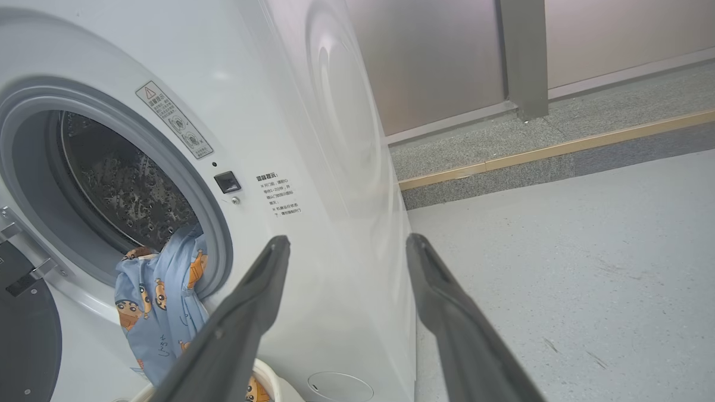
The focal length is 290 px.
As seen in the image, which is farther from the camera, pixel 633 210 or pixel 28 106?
pixel 633 210

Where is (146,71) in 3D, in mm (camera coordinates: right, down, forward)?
(-189, -116, 251)

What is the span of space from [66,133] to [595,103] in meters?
1.39

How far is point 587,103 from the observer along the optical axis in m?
1.00

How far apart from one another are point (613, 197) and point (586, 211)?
8.5 centimetres

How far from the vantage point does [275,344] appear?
16.80 inches

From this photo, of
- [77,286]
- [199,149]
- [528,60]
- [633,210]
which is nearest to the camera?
[199,149]

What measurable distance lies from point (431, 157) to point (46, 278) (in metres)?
1.02

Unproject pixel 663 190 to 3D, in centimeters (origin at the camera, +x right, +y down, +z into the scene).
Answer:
(75.9, -2.7, 71.7)

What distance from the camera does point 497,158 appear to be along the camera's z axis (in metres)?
0.91

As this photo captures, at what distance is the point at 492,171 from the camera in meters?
0.92

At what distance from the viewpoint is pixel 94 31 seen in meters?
0.23

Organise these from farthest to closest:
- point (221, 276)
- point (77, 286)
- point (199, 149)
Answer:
point (77, 286) → point (221, 276) → point (199, 149)

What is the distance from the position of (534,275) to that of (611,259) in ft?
0.50

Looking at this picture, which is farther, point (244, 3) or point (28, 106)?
point (28, 106)

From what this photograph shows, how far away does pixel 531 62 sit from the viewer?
0.96 meters

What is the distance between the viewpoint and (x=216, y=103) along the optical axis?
0.25m

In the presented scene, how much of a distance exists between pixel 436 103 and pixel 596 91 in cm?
55.8

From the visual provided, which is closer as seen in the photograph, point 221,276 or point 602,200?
point 221,276

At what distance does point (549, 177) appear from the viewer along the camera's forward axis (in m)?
0.90

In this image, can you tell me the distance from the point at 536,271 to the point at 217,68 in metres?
0.71

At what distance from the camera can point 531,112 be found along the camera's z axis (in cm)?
102.9

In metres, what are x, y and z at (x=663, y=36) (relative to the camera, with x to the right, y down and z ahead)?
(1.001, -0.539, 0.922)
